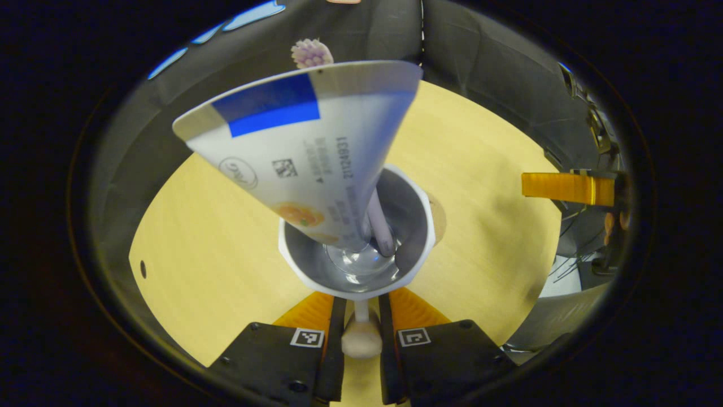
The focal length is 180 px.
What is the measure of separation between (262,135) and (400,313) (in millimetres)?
116

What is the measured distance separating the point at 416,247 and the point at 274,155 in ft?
0.306

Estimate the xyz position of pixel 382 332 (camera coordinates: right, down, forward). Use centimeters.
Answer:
(1.2, 7.6, 7.4)

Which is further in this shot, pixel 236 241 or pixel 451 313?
pixel 236 241

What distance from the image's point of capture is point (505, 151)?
0.237 metres

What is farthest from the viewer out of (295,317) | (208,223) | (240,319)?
(208,223)

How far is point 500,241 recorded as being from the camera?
18.6 cm

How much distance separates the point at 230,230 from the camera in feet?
0.698

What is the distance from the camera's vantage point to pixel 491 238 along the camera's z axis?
18.9 cm

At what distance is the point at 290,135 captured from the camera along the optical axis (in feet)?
0.105

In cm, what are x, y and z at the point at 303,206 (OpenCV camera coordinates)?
(-1.6, 0.0, 4.9)

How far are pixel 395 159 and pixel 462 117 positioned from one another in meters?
0.195

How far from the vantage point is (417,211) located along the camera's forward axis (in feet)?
0.332

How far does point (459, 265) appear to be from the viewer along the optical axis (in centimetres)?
18.3

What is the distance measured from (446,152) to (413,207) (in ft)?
0.613

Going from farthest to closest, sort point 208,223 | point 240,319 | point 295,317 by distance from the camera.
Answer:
point 208,223
point 240,319
point 295,317

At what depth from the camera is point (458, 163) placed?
22.9 centimetres

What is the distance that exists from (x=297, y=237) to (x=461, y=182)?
0.714 feet

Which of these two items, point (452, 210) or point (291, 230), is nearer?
point (291, 230)

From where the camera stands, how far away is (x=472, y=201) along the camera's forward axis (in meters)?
0.207

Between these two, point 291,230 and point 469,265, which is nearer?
point 291,230

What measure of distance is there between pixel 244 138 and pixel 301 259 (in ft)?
0.275

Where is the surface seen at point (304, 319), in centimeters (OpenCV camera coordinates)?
(-3.3, 7.5, 8.4)
